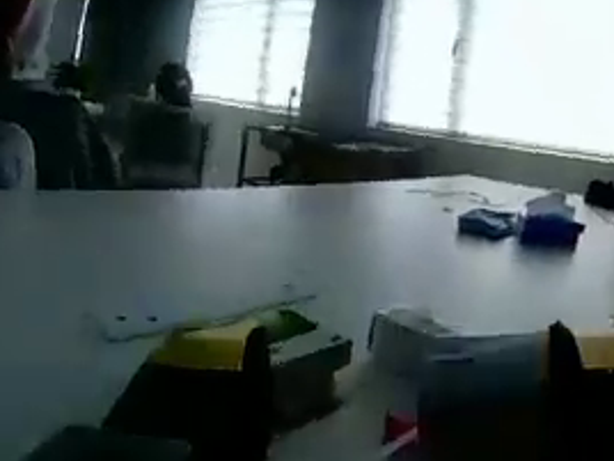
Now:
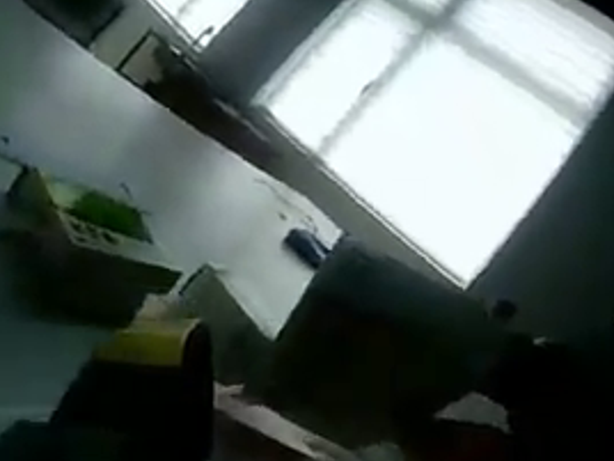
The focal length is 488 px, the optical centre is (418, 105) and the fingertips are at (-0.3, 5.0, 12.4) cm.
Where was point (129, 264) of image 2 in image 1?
[302, 361]
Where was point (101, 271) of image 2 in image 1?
[284, 379]
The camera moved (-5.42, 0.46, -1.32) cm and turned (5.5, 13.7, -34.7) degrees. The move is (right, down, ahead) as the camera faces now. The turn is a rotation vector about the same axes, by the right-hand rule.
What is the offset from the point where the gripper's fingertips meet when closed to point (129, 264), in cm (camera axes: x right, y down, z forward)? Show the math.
Match in image 1: (302, 361)
Lens distortion: too large to triangulate
Depth by eye ≈ 27.9 cm
Right of the camera ≈ -19.8 cm
Down from the camera ≈ 10.9 cm
Offset = (right, down, depth) − fingertips = (-19.8, 10.9, 27.9) − (-0.3, 5.0, 12.4) = (-19.5, 5.9, 15.5) cm
Is that point where the fingertips would close? no
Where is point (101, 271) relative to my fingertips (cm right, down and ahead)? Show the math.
Match in image 1: (284, 379)
Lens distortion: too large to triangulate
Depth by eye ≈ 25.9 cm
Right of the camera ≈ -20.9 cm
Down from the camera ≈ 11.0 cm
Offset = (right, down, depth) − fingertips = (-20.9, 11.0, 25.9) − (-0.3, 5.0, 12.4) = (-20.6, 6.0, 13.5) cm
Is that point where the fingertips would close? no
